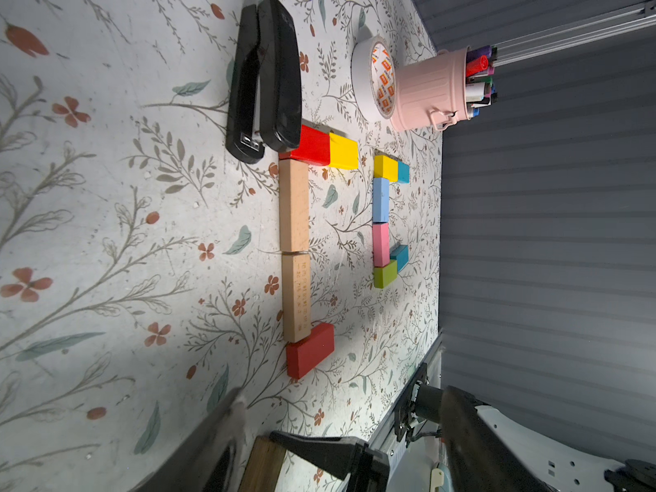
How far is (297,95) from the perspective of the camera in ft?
0.64

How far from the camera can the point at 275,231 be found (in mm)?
244

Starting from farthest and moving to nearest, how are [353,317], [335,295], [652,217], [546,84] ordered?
[546,84], [652,217], [353,317], [335,295]

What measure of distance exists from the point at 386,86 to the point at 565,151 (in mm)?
549

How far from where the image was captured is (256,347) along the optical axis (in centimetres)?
23.2

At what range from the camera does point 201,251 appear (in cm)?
18.9

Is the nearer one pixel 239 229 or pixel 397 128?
pixel 239 229

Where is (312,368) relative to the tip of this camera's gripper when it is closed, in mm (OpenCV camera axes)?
(-21, 73, 204)

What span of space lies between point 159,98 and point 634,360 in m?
0.99

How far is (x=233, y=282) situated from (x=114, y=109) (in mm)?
118

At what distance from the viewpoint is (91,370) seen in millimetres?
144

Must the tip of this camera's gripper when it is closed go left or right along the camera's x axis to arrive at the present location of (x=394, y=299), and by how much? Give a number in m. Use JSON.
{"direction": "right", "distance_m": 0.116}

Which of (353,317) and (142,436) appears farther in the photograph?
(353,317)

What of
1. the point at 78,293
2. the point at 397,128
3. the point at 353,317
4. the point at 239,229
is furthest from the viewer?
the point at 397,128

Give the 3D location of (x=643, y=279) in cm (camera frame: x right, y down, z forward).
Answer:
(71.3, 7.2, 58.4)

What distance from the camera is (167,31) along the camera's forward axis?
6.54 inches

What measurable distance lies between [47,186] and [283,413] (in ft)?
0.76

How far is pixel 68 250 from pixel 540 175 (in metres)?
0.87

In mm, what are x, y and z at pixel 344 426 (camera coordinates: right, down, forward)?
(22, 220, 359)

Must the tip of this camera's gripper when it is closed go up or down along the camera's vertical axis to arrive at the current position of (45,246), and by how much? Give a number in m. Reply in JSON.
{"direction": "up", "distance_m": 0.050}

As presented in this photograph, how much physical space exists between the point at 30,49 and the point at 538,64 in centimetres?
91.2

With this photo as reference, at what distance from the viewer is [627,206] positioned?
586mm

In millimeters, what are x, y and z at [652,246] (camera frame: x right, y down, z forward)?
(718, 1, 570)

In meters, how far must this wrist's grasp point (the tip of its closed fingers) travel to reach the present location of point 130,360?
0.13

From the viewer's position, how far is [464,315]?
2.658 ft

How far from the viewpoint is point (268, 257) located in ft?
0.78

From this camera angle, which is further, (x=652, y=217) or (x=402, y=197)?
(x=652, y=217)
